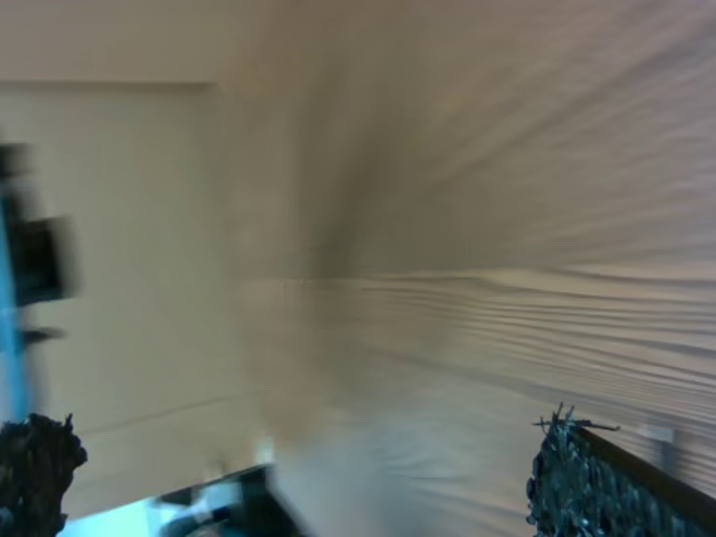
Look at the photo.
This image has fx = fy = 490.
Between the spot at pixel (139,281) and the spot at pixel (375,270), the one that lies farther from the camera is the spot at pixel (139,281).
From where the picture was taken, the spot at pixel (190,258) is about 90.8 cm away.
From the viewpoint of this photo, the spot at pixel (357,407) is 52.2 cm away.
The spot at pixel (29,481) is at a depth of 7.5 cm.
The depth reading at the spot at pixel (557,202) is 27.1 cm.
